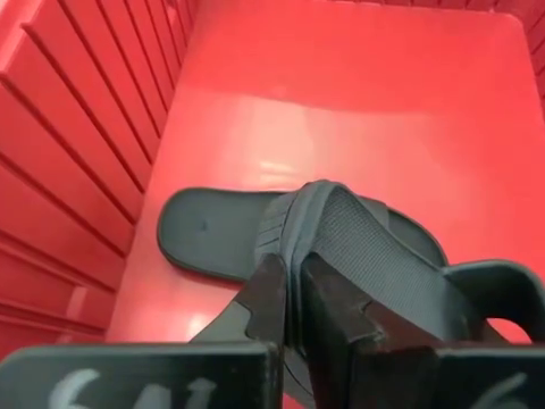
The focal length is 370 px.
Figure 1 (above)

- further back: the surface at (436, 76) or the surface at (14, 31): The surface at (436, 76).
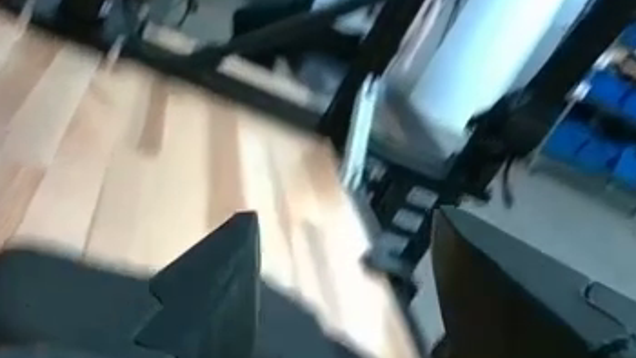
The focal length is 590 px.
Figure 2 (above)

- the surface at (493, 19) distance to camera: 4.778 m.
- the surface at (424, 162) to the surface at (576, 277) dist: 0.820 m.
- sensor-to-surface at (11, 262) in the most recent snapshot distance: 0.319 m.
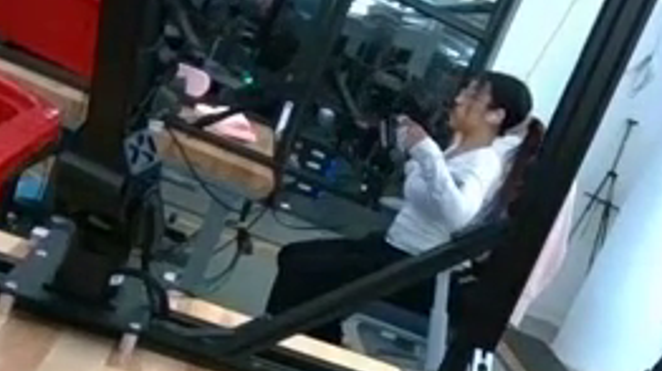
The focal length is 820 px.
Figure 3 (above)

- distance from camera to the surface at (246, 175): 2.050 m.
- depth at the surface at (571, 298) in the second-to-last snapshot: 0.071 m.
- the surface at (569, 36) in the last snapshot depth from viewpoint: 4.847 m.
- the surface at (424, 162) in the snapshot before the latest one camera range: 0.888 m.
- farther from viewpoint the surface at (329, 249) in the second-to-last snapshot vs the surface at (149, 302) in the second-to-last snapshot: The surface at (329, 249) in the second-to-last snapshot.
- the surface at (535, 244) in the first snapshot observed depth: 0.330 m.
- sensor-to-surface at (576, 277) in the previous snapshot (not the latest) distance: 0.079 m.
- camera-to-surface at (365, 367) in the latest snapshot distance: 0.886 m.
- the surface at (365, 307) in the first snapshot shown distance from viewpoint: 0.071 m.
